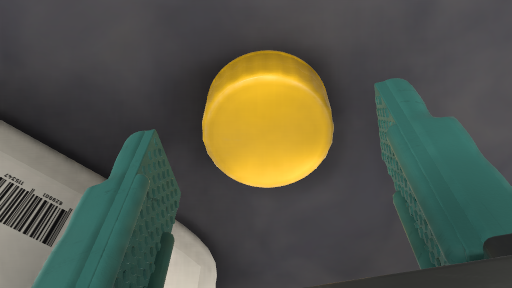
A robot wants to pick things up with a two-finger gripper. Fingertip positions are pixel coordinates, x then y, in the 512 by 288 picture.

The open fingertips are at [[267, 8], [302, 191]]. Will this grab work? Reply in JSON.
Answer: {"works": true}

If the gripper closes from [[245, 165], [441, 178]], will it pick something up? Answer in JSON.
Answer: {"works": false, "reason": "finger_hits_object"}

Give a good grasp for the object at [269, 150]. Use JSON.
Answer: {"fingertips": [[178, 116], [357, 110]]}

